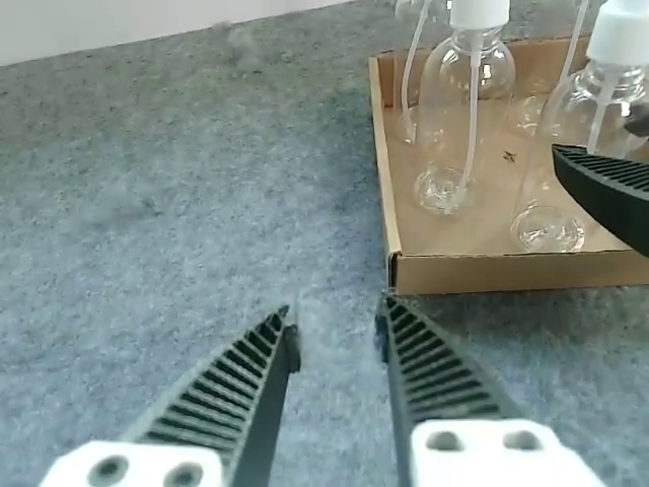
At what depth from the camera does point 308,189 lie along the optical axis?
11.36 inches

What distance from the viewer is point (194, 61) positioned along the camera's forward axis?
37.9 centimetres

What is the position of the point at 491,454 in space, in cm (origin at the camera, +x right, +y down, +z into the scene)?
(2.7, 3.3, 7.3)

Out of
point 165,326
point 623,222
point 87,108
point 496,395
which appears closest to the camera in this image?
point 496,395

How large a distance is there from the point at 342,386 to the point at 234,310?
0.070 meters

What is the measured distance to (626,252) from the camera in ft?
0.677

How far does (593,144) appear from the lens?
18.6cm

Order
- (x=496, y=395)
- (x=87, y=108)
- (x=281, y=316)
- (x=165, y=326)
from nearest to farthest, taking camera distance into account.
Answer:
(x=496, y=395) → (x=281, y=316) → (x=165, y=326) → (x=87, y=108)

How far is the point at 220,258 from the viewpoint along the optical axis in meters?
0.265

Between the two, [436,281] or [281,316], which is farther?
[436,281]

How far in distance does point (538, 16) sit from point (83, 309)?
391 mm

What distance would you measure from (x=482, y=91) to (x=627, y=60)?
58 mm

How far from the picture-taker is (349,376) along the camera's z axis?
21.9cm

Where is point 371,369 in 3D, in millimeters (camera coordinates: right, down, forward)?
(23, 60, 219)

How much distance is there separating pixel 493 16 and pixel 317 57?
205mm

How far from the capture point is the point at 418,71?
294mm

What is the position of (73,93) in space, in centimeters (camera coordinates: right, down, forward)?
(-19.9, -12.0, 36.8)

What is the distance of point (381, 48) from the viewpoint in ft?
1.193

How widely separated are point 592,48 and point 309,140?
179mm

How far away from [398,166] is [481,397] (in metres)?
0.218

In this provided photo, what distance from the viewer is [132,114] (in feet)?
1.139

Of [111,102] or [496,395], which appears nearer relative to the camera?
[496,395]
